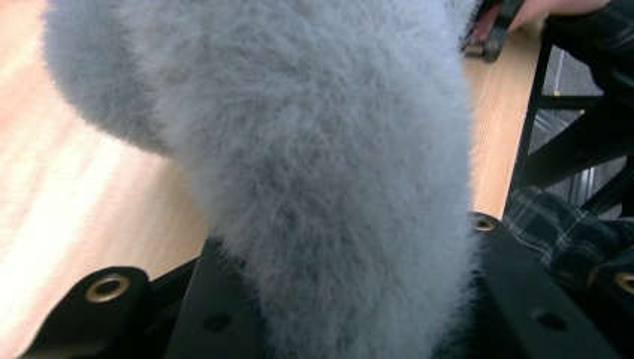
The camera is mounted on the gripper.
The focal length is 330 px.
(1) How far is the spot at [471, 319] from me, looking through this camera, in meters? Return JSON.
Solution: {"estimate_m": 0.063}
(2) Depth reading at the spot at [533, 177], in meters? Return JSON.
Solution: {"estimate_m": 0.490}
(3) how far away is the spot at [171, 290] from the camera in this shot
In meters, please. Return JSON.
Solution: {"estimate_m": 0.077}
(4) how far away is the spot at [613, 93] from the camera in this shot
In meters, please. Return JSON.
Solution: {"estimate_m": 0.313}
(5) Distance of the spot at [613, 93] relative to the spot at [471, 319], in meters? Return JSON.
Solution: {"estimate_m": 0.376}
(6) Please estimate how far the spot at [171, 290] lies from the spot at [479, 323]. In meters, please. Return JSON.
Solution: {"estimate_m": 0.068}
(7) Estimate depth: the spot at [500, 72]. In meters, please. Return JSON.
Solution: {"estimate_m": 0.278}
(8) what is distance of the spot at [479, 323] to the camera
In meters, please. Return JSON.
Solution: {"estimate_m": 0.062}
